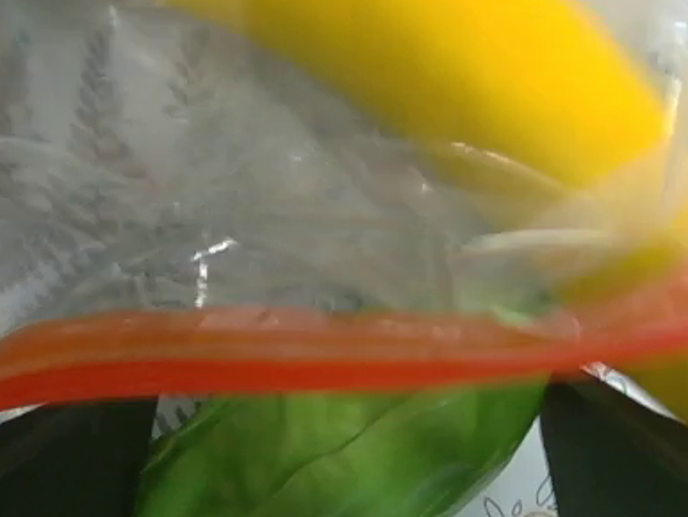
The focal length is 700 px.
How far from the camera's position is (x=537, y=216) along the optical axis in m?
0.154

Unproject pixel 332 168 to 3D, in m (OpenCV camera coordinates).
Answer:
(-0.002, -0.019, 0.153)

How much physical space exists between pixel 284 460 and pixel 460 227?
0.063m

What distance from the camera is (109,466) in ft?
0.398

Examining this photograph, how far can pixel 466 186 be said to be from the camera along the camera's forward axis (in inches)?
6.00

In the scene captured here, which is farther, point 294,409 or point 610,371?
point 610,371

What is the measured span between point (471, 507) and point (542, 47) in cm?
10.9

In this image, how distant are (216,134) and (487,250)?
0.064 m

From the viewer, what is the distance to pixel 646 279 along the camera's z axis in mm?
155

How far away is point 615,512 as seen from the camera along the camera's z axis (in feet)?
0.339

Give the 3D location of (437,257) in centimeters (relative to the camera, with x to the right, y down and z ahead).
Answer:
(2.1, 0.0, 15.7)

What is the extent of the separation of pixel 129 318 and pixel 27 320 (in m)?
0.025

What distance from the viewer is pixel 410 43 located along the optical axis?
5.48 inches

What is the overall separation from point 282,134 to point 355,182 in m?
0.019

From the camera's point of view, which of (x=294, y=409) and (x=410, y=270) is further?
(x=410, y=270)

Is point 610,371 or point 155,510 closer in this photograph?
point 155,510

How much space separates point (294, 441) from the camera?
0.136 meters

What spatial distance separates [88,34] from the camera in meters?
0.147

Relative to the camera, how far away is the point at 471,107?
144 mm

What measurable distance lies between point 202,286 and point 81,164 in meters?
0.037

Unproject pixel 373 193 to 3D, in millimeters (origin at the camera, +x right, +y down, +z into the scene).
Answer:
(6, -14, 154)
